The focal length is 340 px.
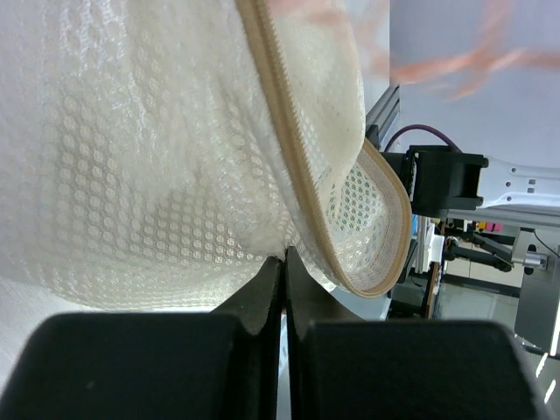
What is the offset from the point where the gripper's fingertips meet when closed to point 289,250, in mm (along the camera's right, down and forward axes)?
(3, -3, -10)

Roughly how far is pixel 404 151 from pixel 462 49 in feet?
0.75

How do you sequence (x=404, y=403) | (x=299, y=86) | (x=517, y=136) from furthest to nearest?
(x=517, y=136) > (x=299, y=86) > (x=404, y=403)

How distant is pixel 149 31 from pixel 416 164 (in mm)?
364

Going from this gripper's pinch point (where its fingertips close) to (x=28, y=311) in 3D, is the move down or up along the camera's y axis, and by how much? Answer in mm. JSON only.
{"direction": "down", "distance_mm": 21}

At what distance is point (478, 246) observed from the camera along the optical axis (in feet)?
4.44

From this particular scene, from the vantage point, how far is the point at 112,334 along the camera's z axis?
34mm

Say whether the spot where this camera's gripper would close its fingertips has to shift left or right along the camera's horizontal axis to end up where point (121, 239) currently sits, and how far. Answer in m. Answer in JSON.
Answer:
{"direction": "left", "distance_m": 0.065}

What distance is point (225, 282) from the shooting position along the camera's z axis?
0.15 m

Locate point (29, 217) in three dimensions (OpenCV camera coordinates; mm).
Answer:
(-92, 2, 122)

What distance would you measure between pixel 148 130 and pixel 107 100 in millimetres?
18

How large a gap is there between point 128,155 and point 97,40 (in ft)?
0.15

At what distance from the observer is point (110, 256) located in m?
0.14

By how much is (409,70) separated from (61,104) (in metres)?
0.68

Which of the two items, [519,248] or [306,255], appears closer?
[306,255]

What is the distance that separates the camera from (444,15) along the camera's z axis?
0.58 meters

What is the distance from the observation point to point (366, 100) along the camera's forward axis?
0.52 m

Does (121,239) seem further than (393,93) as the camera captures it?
No

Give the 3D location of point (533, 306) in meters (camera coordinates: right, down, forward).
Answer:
(0.697, 0.267, 0.952)

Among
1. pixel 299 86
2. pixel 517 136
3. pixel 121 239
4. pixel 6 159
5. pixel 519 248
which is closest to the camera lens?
pixel 6 159

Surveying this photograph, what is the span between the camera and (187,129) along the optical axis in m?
0.14

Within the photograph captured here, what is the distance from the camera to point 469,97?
647mm

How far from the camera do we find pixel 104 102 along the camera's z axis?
0.434 feet

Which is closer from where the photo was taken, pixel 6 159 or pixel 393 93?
pixel 6 159

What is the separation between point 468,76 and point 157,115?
0.66 m

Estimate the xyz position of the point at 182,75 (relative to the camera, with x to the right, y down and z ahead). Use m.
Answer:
(-0.043, -0.057, 0.142)

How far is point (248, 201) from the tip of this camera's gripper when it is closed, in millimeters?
27
